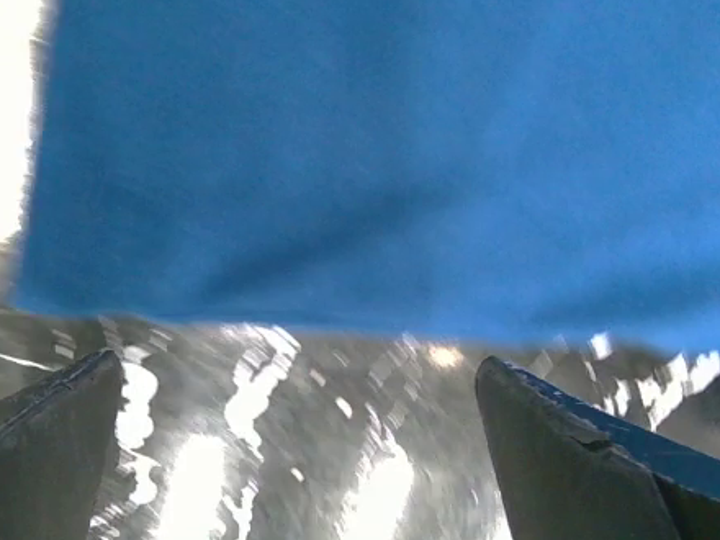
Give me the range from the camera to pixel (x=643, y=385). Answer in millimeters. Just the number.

227

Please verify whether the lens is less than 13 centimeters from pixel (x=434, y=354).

no

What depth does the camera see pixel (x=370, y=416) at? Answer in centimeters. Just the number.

20.5

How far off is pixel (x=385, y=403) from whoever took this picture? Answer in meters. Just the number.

0.204

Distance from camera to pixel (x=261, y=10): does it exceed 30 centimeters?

no

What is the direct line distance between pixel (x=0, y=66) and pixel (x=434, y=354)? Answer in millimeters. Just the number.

140

